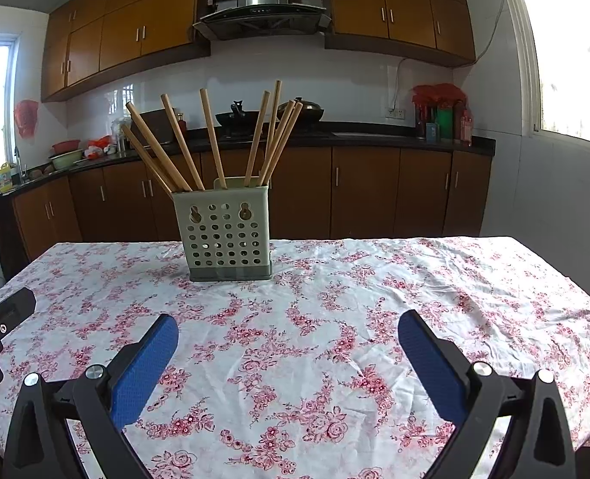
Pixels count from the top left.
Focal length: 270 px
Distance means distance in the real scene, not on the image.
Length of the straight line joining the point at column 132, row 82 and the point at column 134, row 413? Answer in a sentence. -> Taking depth into account, the point at column 132, row 82 and the point at column 134, row 413 are 8.3 ft apart.
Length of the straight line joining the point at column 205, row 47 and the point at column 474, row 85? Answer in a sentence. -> Taking depth into account, the point at column 205, row 47 and the point at column 474, row 85 are 6.8 ft apart.
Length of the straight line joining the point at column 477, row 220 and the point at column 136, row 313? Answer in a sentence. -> Taking depth into account, the point at column 477, row 220 and the point at column 136, row 313 are 6.7 ft apart.
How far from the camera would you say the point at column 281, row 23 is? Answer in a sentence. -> The camera sees the point at column 281, row 23 at a depth of 4.5 ft.
